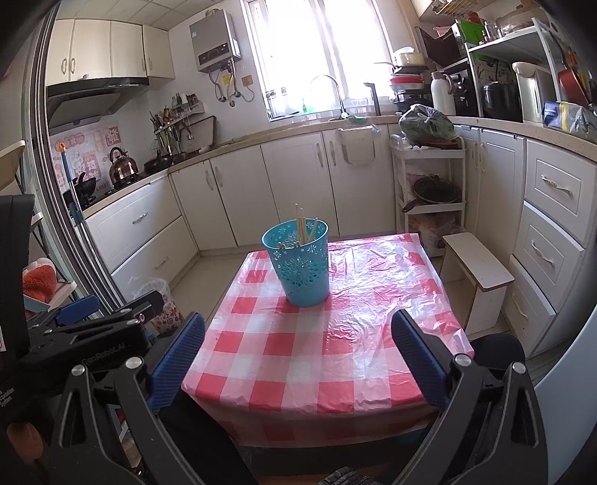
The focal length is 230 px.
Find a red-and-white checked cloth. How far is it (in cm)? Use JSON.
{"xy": [283, 374], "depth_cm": 34.8}
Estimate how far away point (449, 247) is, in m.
0.817
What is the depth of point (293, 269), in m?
0.433
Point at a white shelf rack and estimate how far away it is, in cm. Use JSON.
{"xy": [403, 154], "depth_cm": 90.3}
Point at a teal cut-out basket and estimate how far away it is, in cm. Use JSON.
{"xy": [301, 268], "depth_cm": 43.2}
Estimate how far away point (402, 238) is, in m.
0.629
